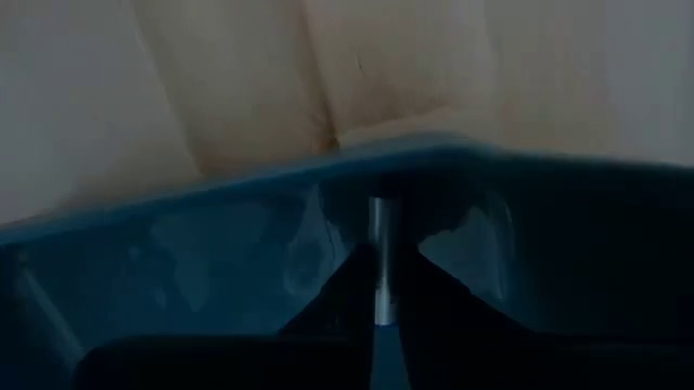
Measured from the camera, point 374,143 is 10.1 centimetres away.
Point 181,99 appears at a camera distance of 10.2 centimetres.
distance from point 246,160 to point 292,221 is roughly 2.3 centimetres
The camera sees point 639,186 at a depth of 9.6 centimetres.
